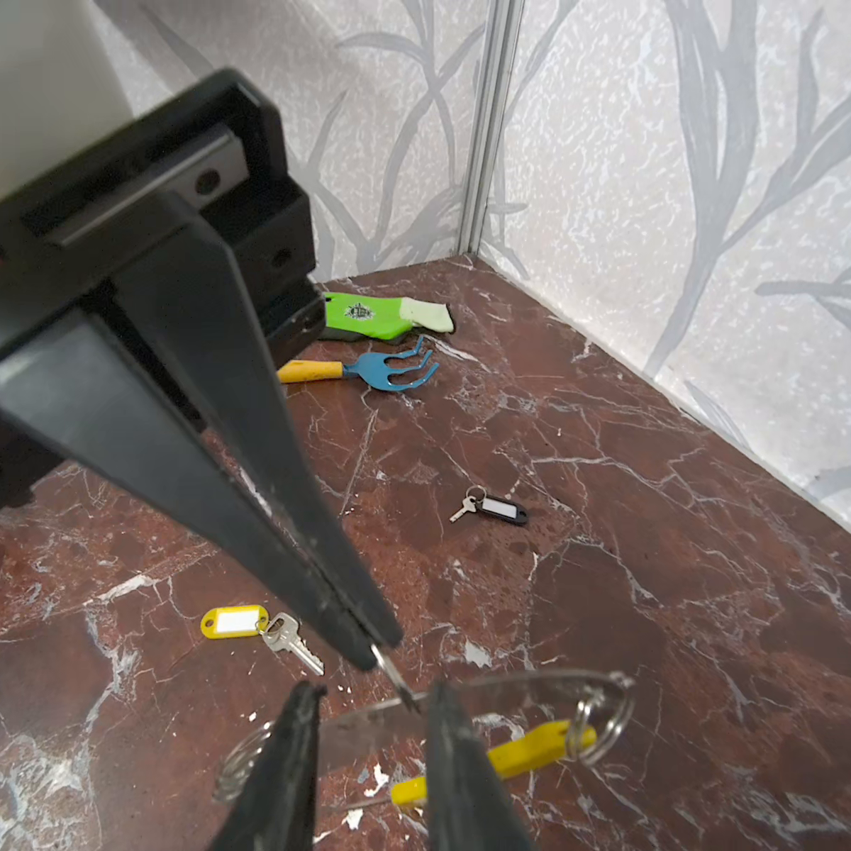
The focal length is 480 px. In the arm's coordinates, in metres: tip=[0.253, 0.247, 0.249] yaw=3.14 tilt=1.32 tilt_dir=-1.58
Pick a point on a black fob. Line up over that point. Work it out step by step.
Black fob: at (493, 509)
Spot straight below the gripper: (360, 702)
Offset right in the picture ≈ 0.126 m
Offset up in the picture ≈ 0.241 m
Picture right, in the arm's axes = (cos(yaw), sin(yaw)) = (cos(3.14), sin(3.14)) = (-1.000, 0.002)
Picture up, in the arm's axes = (-sin(yaw), cos(yaw)) = (-0.002, -1.000)
Move = offset right × picture right + offset up × picture up = 0.126 × (-1.000, 0.002) + 0.241 × (-0.002, -1.000) = (-0.126, -0.241) m
Goal = tip + move = (0.253, 0.247) + (-0.126, -0.241) = (0.127, 0.006) m
Length of the move = √((-0.126)² + (-0.241)²) = 0.272 m
Lined up to begin with (within 0.02 m)? 0.272 ≥ 0.02, so no
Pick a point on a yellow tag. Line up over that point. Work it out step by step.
Yellow tag: at (232, 620)
Spot straight below the gripper: (360, 702)
Offset right in the picture ≈ -0.089 m
Offset up in the picture ≈ 0.145 m
Picture right, in the arm's axes = (cos(yaw), sin(yaw)) = (cos(3.14), sin(3.14)) = (-1.000, 0.002)
Picture up, in the arm's axes = (-sin(yaw), cos(yaw)) = (-0.002, -1.000)
Move = offset right × picture right + offset up × picture up = -0.089 × (-1.000, 0.002) + 0.145 × (-0.002, -1.000) = (0.089, -0.145) m
Goal = tip + move = (0.253, 0.247) + (0.089, -0.145) = (0.342, 0.102) m
Length of the move = √(0.089² + (-0.145)²) = 0.170 m
Lined up to begin with (within 0.02 m)? 0.170 ≥ 0.02, so no
